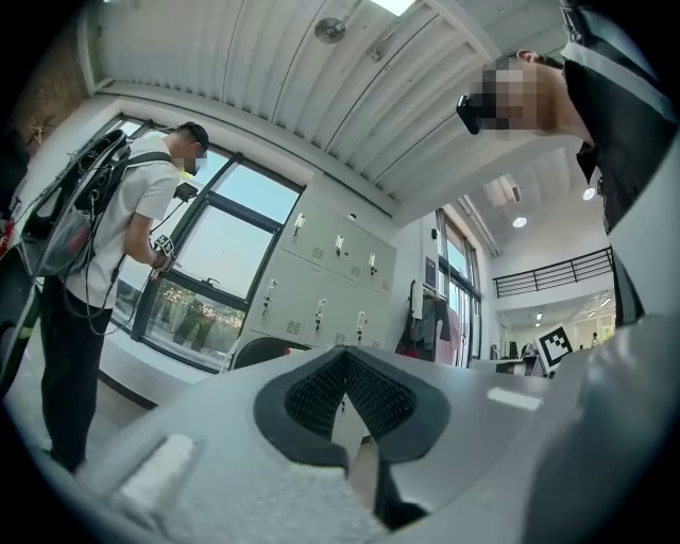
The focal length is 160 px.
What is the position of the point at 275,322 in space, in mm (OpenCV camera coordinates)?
(-332, 275, 736)

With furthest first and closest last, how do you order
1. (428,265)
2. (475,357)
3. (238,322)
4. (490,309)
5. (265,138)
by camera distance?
(490,309) → (475,357) → (428,265) → (265,138) → (238,322)

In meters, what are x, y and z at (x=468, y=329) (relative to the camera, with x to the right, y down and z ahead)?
(3.305, 1.673, 3.465)

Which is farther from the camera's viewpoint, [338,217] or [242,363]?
[338,217]

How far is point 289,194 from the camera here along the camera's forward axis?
5.867 feet

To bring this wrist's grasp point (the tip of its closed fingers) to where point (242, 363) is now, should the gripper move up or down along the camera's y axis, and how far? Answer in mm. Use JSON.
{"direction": "down", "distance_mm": 381}

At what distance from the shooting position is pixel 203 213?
1227mm

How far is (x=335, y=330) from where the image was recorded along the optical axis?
89.3 centimetres

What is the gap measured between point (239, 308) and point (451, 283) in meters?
4.066

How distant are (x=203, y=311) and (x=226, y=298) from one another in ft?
0.802

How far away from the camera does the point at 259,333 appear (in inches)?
26.92

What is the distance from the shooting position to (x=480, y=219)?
4.137m

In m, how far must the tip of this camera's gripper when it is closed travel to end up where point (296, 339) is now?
0.773

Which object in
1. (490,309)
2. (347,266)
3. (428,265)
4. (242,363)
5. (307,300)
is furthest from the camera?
(490,309)

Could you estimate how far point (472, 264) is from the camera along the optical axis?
4.677 meters

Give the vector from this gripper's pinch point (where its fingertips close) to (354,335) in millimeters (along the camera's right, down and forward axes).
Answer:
(62, 372, 841)

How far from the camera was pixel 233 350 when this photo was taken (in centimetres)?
89.5

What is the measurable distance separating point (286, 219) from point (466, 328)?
4760 millimetres

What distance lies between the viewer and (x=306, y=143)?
156.5 centimetres

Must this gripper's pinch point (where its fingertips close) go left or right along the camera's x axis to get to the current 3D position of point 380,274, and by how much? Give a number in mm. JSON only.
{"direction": "right", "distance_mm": 276}

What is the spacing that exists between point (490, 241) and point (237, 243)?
743.7 centimetres

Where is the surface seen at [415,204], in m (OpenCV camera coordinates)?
(0.921, -0.789, 1.856)

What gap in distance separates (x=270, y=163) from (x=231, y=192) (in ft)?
1.859

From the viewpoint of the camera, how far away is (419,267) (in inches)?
88.65

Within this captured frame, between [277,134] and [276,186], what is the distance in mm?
601

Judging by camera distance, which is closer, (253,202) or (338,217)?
(338,217)
